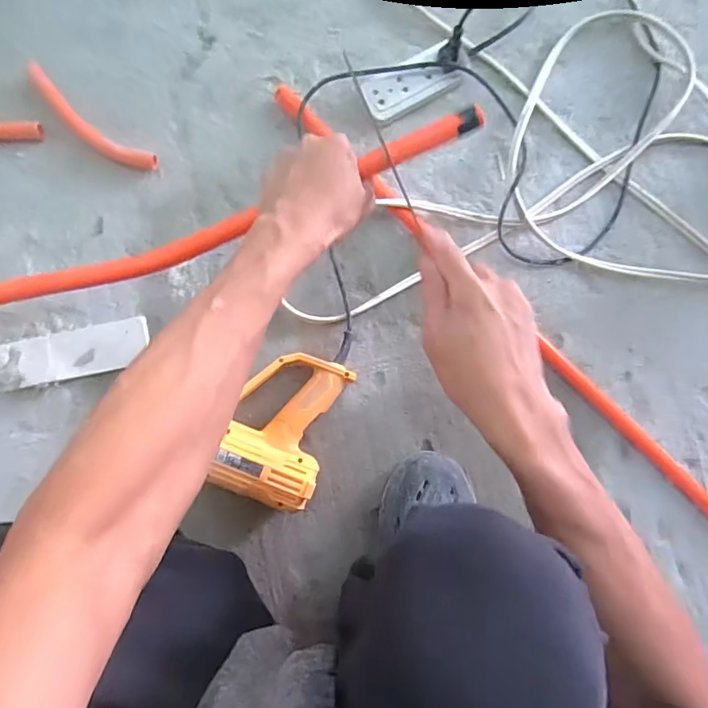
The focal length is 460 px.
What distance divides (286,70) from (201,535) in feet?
2.132

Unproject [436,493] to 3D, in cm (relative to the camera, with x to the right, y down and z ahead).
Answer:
(10.4, 17.5, 57.9)

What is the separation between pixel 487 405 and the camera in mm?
310

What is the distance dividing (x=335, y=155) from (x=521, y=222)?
0.367m

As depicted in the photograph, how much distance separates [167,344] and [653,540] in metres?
0.704

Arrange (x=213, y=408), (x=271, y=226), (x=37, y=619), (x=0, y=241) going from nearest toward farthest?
(x=37, y=619)
(x=213, y=408)
(x=271, y=226)
(x=0, y=241)

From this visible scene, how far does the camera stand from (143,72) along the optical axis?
64.6cm

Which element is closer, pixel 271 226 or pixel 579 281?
pixel 271 226

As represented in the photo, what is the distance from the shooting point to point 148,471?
0.811ft

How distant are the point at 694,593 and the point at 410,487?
1.471 feet

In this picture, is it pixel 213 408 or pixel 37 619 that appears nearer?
pixel 37 619

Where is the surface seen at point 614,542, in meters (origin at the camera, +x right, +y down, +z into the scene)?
(0.169, 0.122, 0.299)

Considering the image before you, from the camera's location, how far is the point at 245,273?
31.3 centimetres

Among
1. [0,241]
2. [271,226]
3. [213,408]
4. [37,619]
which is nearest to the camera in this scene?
[37,619]

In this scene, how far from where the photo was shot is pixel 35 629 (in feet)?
0.610

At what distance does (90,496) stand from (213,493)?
0.389m

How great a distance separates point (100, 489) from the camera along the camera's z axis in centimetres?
22.9

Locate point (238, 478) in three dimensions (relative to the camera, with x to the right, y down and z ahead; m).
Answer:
(-0.135, 0.145, 0.540)

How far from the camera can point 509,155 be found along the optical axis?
0.649m

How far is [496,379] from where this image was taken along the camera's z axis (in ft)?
1.001

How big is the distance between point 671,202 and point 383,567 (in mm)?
720

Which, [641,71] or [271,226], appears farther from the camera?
[641,71]

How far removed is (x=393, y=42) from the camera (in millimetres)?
661
